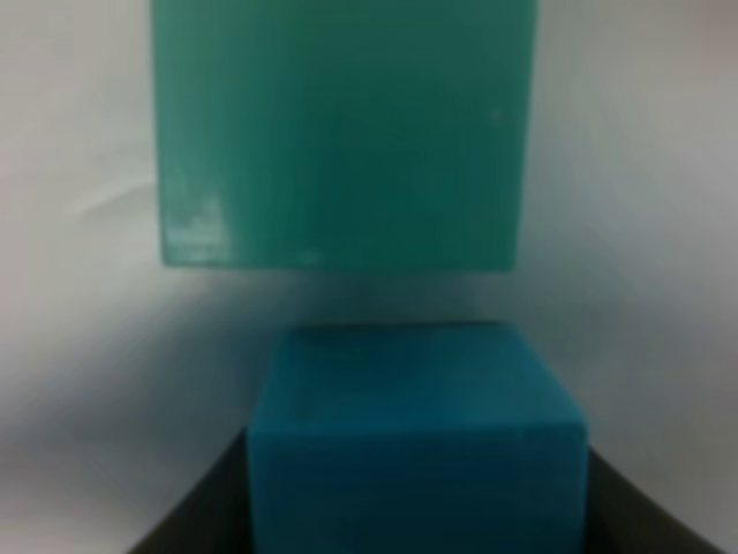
Tell me how far into the scene the teal-green cube at (x=347, y=132) sits, measured from the camera. (Unit: inches) Round it. Number only.
3
Estimate the camera's range to the spot at pixel (x=408, y=151). (Unit: inches) Round it. Number only.
3
Please report the distance between the lens and the spot at pixel (x=34, y=51). (Unit: inches) Round it. Number only.
4
I want to know how far the blue cube at (x=416, y=438) is from the camera. (Unit: inches) Round it. Number only.
4
Could you estimate how far the spot at pixel (x=122, y=366) is from the camera (inches)? Round it. Number only.
5
How far is the spot at pixel (x=117, y=148) from where the picture was taken (inches)? Round it. Number only.
4
So how far away from us is the spot at pixel (x=148, y=530) in this picture (inches)? Round it. Number only.
4
Depth estimate for the spot at pixel (x=397, y=436), please. (Unit: inches) Round it. Number only.
4
